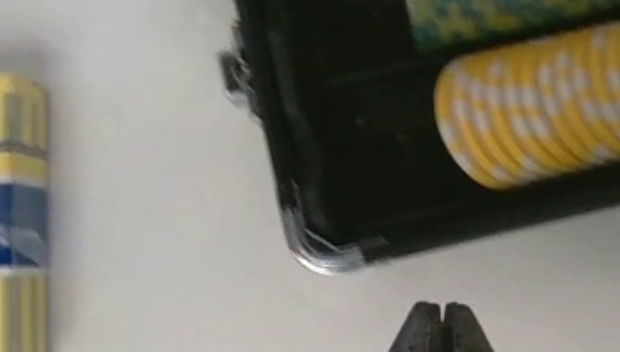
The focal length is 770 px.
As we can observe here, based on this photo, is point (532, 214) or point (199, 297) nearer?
point (532, 214)

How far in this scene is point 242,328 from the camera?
0.818 feet

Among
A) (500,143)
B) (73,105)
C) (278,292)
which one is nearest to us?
(500,143)

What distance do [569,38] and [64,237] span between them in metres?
0.170

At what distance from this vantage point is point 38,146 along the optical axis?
26.2 cm

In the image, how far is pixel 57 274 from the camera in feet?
0.863

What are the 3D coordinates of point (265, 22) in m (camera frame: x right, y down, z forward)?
(-0.011, -0.041, 0.217)

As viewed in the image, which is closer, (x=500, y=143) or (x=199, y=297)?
(x=500, y=143)

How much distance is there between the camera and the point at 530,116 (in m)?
0.201

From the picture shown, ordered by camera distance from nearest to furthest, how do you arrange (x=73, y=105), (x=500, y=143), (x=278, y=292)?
(x=500, y=143) → (x=278, y=292) → (x=73, y=105)

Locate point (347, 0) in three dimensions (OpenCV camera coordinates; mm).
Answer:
(12, -49, 222)

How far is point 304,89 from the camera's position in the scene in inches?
8.43

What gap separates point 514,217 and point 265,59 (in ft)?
0.262

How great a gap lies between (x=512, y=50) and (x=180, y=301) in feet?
0.428

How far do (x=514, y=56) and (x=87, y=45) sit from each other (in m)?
0.142

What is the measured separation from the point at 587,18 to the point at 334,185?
8.5cm

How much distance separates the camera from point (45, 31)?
27.4 cm

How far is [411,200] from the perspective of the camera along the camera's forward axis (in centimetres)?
20.9

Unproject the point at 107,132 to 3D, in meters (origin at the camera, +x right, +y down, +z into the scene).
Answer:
(-0.064, -0.014, 0.266)

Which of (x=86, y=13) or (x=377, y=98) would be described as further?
(x=86, y=13)

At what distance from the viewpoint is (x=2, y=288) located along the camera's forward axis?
24.4 cm

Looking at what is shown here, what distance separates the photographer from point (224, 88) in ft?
0.849

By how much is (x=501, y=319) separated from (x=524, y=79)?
0.255ft
